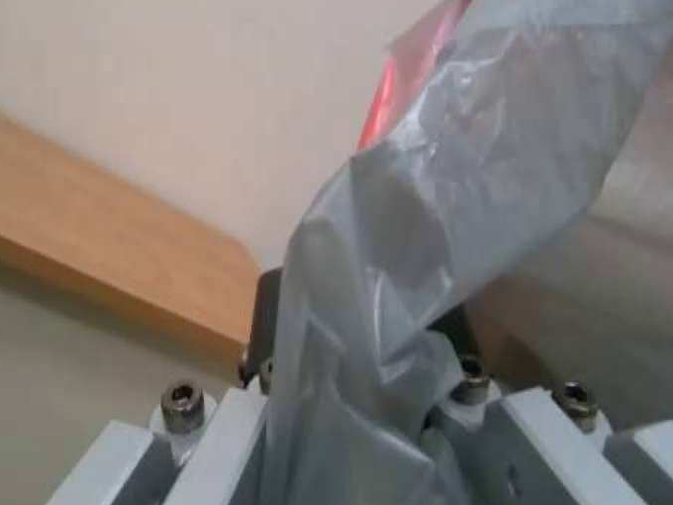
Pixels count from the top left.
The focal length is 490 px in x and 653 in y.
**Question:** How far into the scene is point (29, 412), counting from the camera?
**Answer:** ~30.5 centimeters

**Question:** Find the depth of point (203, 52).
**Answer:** ~60.7 centimeters

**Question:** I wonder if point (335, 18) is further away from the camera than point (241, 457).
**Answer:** yep

